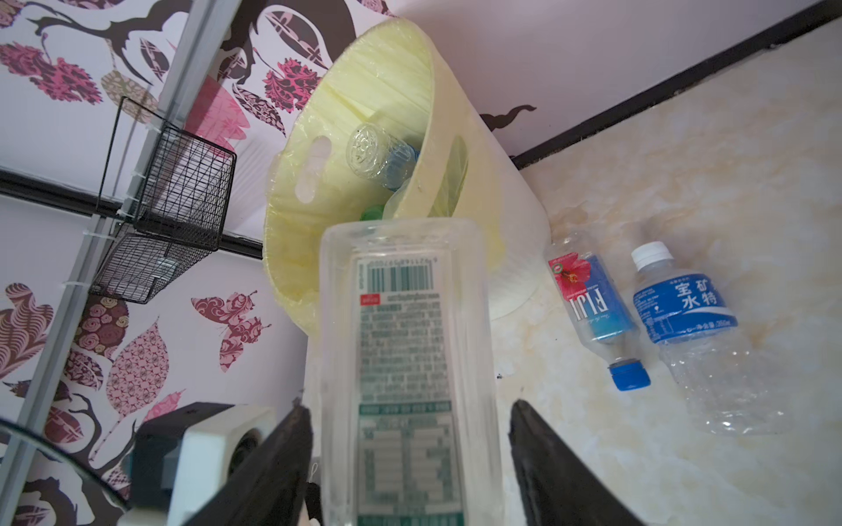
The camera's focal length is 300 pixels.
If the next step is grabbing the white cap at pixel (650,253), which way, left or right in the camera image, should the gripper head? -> Right
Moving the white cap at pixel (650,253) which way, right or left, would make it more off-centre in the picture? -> Right
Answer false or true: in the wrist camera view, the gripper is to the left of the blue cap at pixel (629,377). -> True
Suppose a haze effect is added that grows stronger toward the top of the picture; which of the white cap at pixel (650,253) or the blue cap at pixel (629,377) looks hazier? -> The white cap
